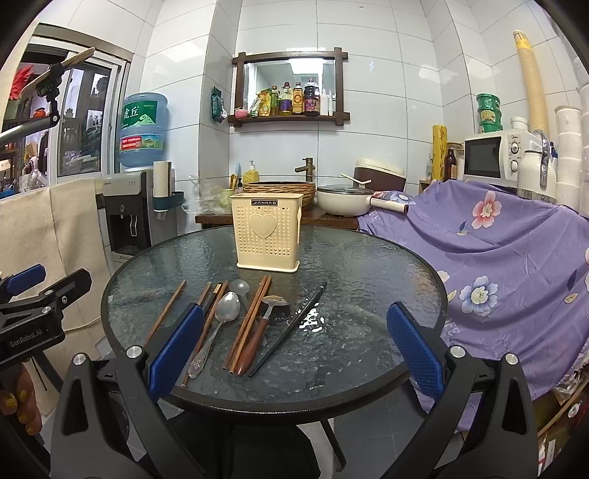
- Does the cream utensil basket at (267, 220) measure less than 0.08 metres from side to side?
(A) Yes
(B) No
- B
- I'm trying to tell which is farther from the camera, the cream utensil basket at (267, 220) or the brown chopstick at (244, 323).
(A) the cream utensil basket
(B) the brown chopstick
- A
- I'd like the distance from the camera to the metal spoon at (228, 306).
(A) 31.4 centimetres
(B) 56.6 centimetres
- A
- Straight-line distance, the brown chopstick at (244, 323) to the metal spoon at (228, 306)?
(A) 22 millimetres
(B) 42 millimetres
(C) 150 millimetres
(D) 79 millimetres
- B
